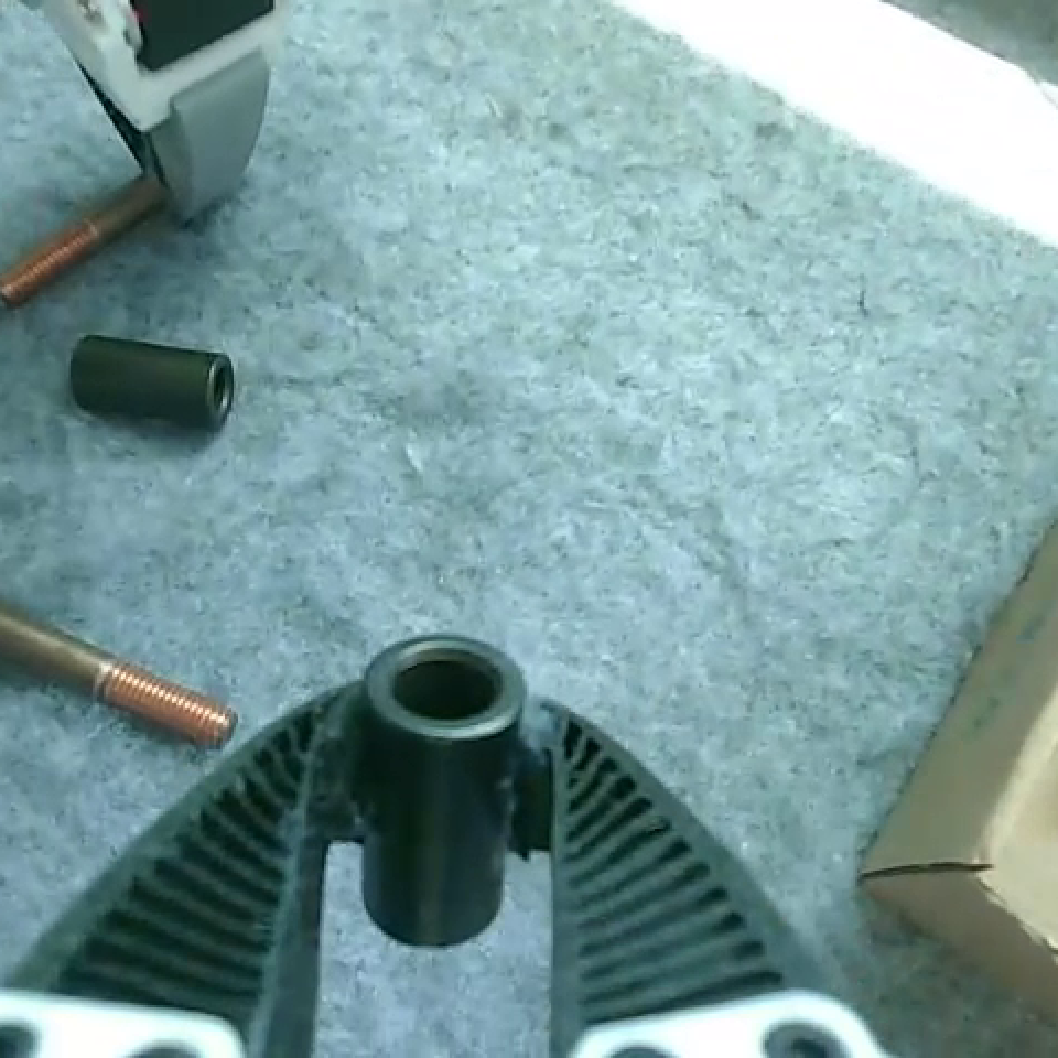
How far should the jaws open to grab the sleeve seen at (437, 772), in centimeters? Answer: 2.0
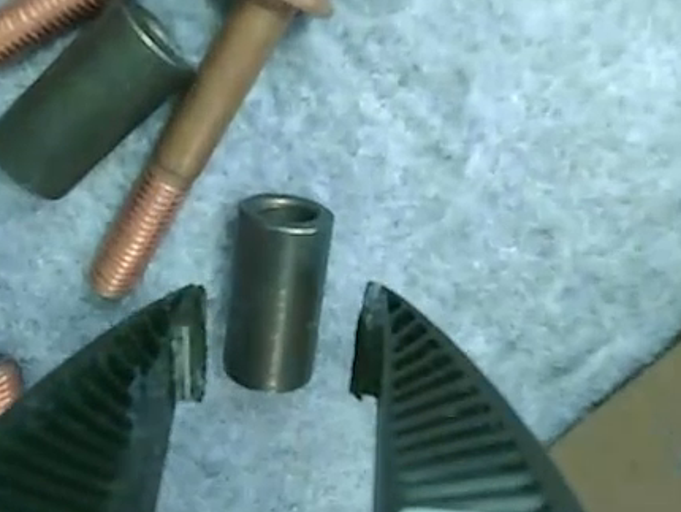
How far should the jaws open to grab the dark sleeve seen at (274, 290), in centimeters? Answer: 1.7
